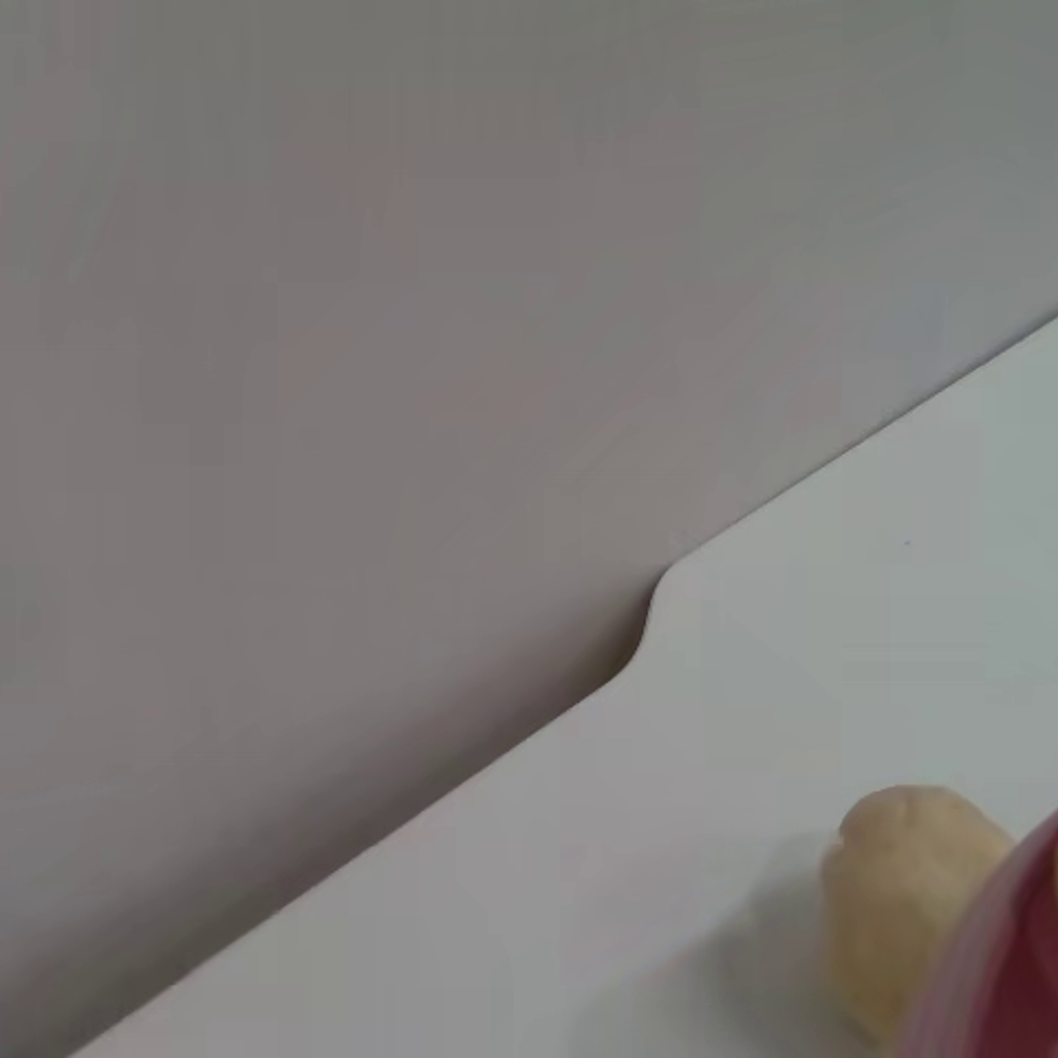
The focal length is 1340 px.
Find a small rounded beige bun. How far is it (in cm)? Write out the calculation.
Pixel: (911, 902)
Edge pixels: (833, 989), (953, 791)
Size in the image = √((953 − 833)² + (989 − 791)²) = 232 px
True size ≈ 5.7 cm
Depth = focal length × true size / size in the image = 1340 × 5.7 / 232 = 32.9 cm
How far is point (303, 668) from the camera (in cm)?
34.9
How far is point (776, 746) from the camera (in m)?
0.413
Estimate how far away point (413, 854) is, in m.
0.375
